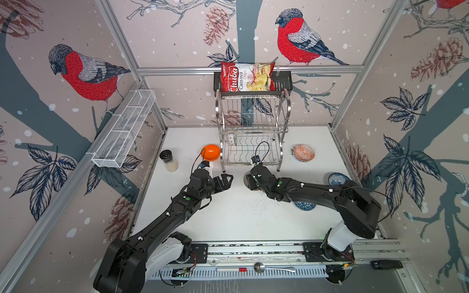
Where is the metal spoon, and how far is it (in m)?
(259, 267), 0.689 m
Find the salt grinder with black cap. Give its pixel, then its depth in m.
(166, 156), 0.942 m
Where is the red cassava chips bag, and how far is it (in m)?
(235, 76), 0.904 m
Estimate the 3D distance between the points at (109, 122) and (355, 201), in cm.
95.2
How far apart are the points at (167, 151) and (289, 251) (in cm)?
75.7
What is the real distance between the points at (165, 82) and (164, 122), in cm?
31.4
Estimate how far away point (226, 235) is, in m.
0.798
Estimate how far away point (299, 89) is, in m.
1.091
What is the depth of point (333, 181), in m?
0.952
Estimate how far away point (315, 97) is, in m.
1.130
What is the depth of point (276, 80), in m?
0.977
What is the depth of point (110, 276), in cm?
40.8
